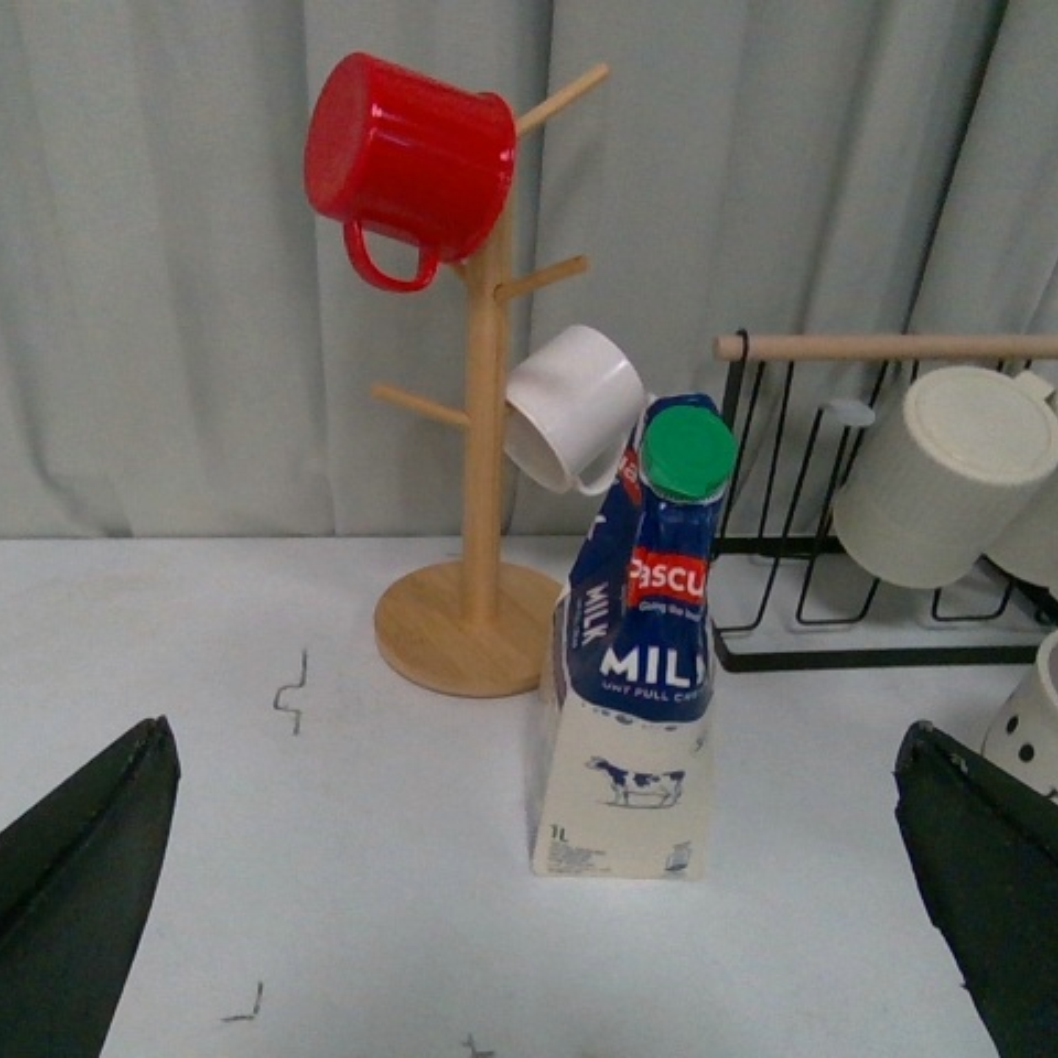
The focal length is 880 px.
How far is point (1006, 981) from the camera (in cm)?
8.3
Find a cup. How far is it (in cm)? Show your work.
Position in the image: (408, 155)
Edges: (304, 149), (502, 211)
Span in pixels = √((502 − 304)² + (211 − 149)²) = 207 px
Real span ≈ 9.1 cm
Depth = focal length × real span ÷ span in pixels = 880 × 9.1 ÷ 207 = 38.7 cm
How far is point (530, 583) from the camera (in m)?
0.560
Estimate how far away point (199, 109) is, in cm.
45.4
